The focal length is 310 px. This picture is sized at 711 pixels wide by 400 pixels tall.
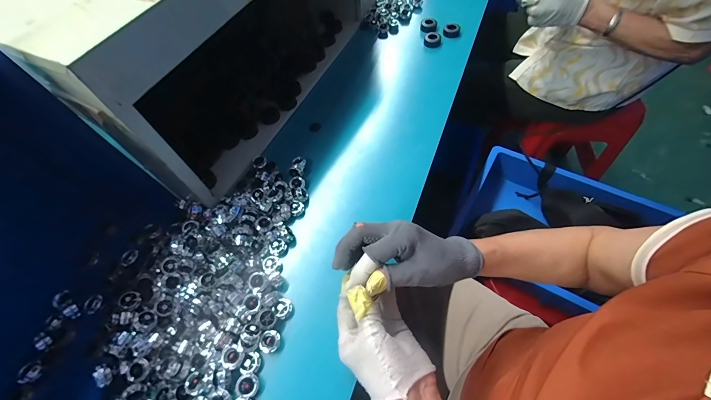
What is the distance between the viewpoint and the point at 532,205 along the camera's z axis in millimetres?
777

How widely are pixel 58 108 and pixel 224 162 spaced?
0.231 metres

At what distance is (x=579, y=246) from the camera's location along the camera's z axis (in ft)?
1.279

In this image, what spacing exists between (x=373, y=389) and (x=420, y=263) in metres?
0.133

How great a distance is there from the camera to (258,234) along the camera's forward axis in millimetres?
454

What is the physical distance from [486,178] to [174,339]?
77.0 cm

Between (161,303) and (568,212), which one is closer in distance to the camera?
(161,303)

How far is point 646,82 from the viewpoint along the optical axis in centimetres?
72.2

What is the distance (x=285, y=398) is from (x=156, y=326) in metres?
0.190

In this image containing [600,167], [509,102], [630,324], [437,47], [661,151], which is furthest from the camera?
[661,151]

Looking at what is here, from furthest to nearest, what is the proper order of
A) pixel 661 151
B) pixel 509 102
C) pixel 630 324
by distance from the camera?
pixel 661 151 → pixel 509 102 → pixel 630 324

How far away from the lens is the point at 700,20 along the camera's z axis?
548mm

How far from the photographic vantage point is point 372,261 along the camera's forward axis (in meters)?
0.333

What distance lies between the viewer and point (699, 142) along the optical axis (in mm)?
1330

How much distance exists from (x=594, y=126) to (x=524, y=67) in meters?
0.258

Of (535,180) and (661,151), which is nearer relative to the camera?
(535,180)

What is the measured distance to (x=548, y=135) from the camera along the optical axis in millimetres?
909

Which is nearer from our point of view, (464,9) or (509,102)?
(464,9)

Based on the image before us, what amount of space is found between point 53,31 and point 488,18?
1.036 m

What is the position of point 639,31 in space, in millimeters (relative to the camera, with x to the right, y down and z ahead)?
(563, -335, 610)

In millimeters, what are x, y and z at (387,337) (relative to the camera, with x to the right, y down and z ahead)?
(33, 140, 313)

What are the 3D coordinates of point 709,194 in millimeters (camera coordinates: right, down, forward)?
(1464, -24, 1270)

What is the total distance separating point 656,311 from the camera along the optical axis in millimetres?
230
